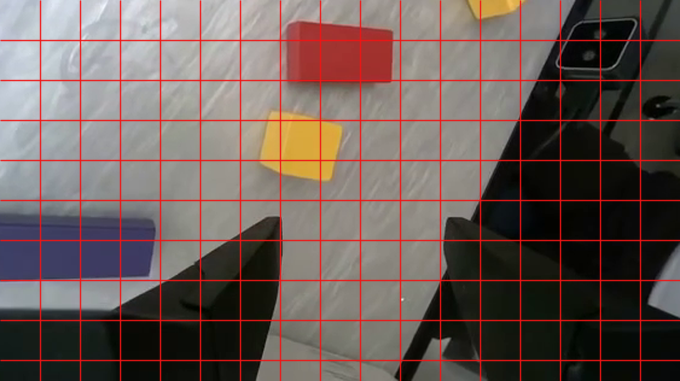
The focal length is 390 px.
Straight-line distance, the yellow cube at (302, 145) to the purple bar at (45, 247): 11.9cm.
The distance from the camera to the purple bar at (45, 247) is 16.2cm.
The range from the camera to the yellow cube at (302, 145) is 19.0cm.
